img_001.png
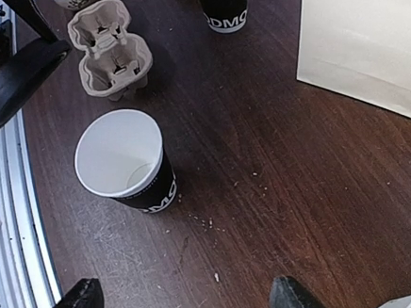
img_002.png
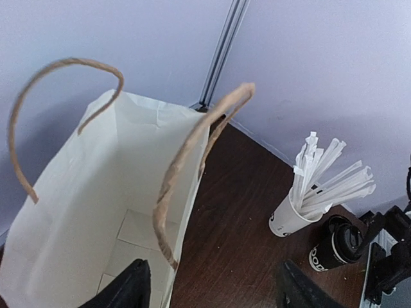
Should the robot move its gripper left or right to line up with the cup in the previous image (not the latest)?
left

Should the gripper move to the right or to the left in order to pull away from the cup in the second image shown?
left

